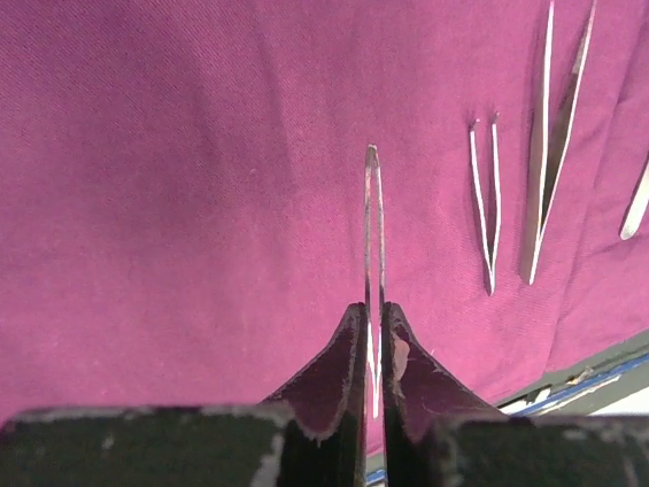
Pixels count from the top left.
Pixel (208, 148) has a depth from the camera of 6.0in.
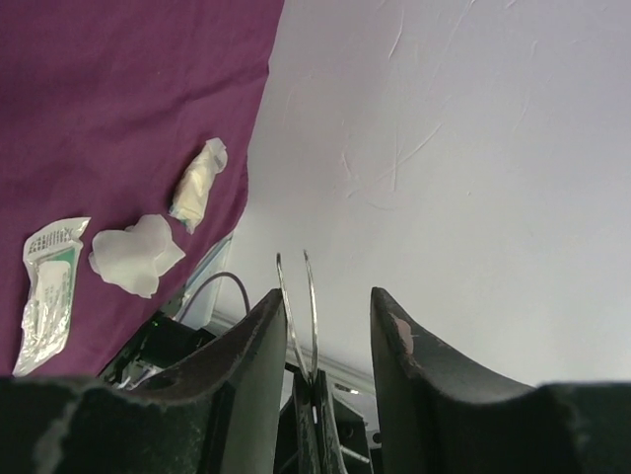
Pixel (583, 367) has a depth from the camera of 30.8in.
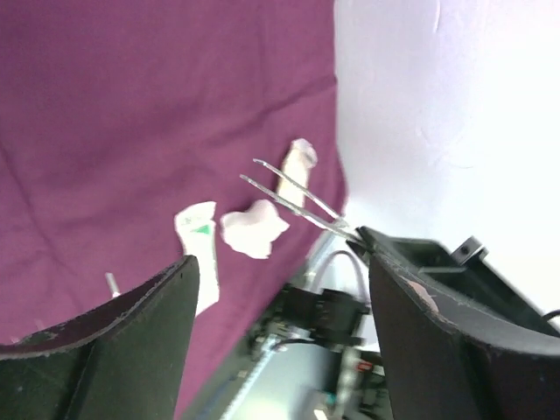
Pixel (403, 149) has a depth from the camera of 28.7in.
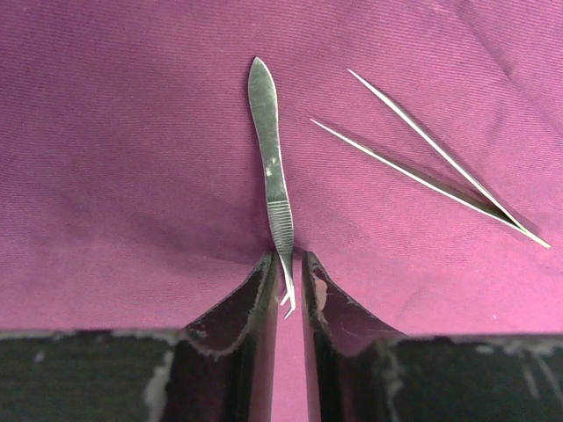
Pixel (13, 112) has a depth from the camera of 3.8in.
